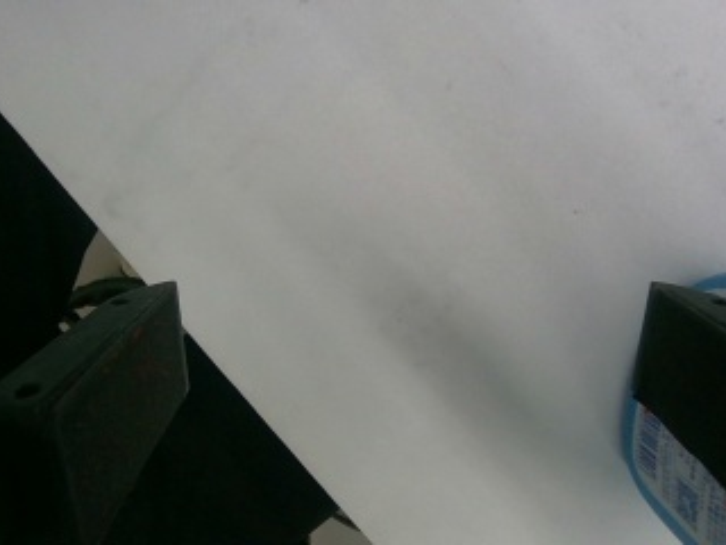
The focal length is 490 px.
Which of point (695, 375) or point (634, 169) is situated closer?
point (695, 375)

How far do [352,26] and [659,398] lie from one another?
0.526ft

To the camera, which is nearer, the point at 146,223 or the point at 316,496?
the point at 146,223

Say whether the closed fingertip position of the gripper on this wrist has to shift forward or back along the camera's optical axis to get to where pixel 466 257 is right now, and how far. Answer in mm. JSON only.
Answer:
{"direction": "forward", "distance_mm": 74}

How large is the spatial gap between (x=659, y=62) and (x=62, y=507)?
0.695 feet

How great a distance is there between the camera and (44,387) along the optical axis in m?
0.060

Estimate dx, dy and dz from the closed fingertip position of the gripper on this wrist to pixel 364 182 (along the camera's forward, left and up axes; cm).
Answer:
(7.5, 0.8, 4.0)

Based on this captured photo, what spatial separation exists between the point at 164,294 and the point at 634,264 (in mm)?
164

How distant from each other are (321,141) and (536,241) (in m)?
0.089

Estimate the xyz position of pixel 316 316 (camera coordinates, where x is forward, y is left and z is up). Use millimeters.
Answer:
(192, 18, -17)

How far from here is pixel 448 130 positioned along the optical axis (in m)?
0.184

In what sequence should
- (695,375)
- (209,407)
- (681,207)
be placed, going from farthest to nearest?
(209,407)
(681,207)
(695,375)

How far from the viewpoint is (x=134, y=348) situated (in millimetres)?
77

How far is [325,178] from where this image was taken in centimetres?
18.9

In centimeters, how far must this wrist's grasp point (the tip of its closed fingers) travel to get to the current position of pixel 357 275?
7.8

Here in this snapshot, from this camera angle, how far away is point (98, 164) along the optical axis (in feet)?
0.645

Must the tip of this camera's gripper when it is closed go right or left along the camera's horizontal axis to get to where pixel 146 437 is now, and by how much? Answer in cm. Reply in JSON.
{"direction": "left", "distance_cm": 4.4}

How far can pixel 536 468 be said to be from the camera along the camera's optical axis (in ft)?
0.615

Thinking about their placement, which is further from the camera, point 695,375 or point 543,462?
point 543,462

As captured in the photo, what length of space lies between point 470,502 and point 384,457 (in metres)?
0.037

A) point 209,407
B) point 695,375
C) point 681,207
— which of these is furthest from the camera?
point 209,407

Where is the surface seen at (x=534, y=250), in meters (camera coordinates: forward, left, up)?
(0.184, -0.064, 0.008)

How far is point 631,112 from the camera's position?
7.00 inches

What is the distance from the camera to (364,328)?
0.625 ft

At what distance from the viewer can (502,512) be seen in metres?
0.189

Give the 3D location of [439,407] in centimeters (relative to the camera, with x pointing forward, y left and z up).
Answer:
(19.0, -2.9, -5.2)

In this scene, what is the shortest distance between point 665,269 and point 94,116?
0.227 metres
